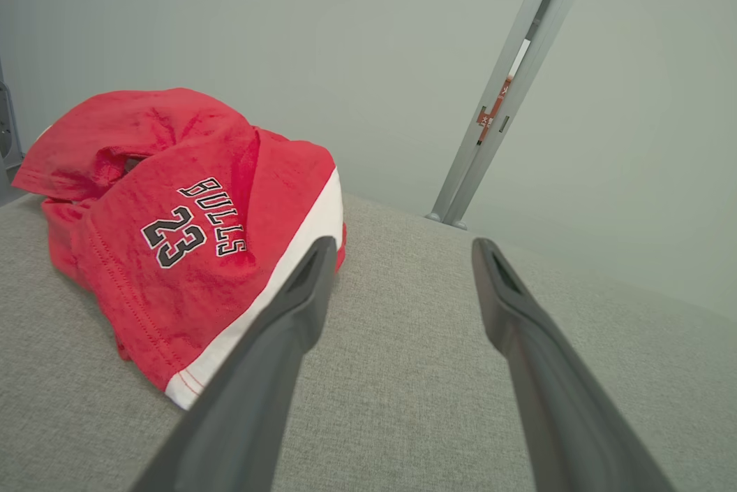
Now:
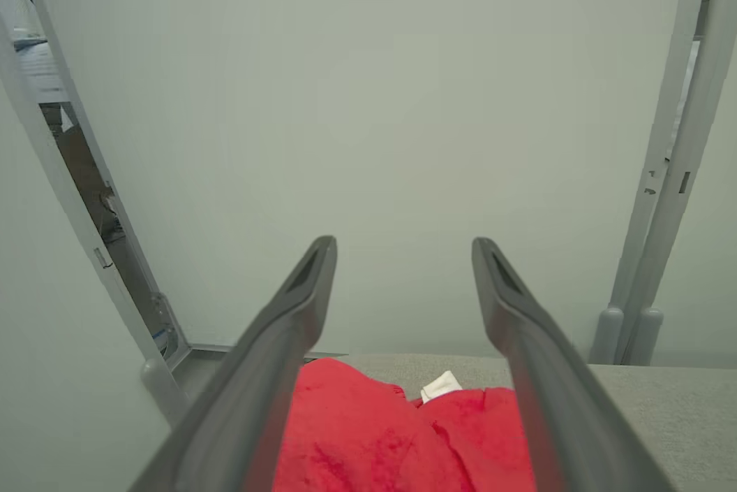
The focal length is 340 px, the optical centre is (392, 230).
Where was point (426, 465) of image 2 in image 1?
[237, 124]
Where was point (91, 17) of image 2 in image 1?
out of view
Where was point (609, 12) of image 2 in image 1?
out of view
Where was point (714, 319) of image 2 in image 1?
[497, 242]
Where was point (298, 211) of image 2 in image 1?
[190, 40]
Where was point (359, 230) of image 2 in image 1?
[246, 80]
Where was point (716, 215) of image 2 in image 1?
[516, 159]
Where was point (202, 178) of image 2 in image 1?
out of view
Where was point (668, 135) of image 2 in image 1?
[501, 83]
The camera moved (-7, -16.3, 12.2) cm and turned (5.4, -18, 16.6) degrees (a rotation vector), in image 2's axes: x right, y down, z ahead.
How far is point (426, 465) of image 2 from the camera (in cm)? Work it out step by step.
In image 1: (237, 124)
Lens distortion: small
Corrected for the turn = (237, 124) rotated by (-5.4, 18, -16.6) degrees = (337, 195)
Disparity in y = 195 - 465 = -270 px
Pixels from centre = 195 - 230 = -35 px
Depth = (focal length * move down - pixels from centre * move ahead) / disparity = (340 * (-16.3) - (-35) * 12.2) / (-270) = (-5542 - (-427)) / (-270) = -5115 / (-270) = 18.9 cm
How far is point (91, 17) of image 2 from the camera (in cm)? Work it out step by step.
In image 1: out of view, so can't triangulate
Estimated depth ~ 52.9 cm
